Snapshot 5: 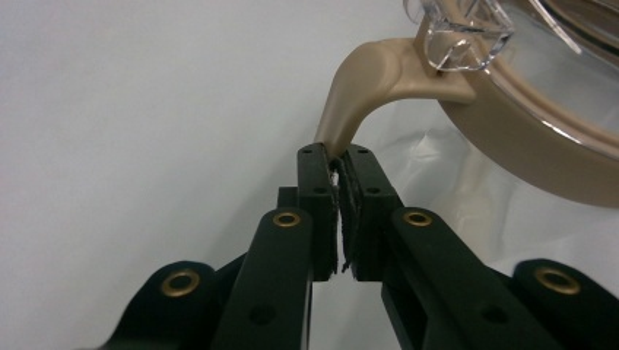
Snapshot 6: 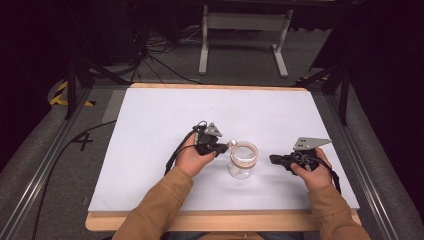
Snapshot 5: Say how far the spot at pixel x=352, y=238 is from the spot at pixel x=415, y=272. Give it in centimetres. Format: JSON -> {"answer_cm": 3}
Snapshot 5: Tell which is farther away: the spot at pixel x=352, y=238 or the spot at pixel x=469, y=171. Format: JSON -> {"answer": "spot at pixel x=469, y=171"}
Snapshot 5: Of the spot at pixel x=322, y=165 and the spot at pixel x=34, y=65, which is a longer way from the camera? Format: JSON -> {"answer": "spot at pixel x=34, y=65"}
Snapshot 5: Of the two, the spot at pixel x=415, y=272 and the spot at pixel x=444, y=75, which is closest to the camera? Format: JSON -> {"answer": "spot at pixel x=415, y=272"}
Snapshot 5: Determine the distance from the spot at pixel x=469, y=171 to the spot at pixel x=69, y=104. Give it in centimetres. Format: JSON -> {"answer_cm": 22}
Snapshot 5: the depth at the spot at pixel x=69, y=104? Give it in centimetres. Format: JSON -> {"answer_cm": 16}
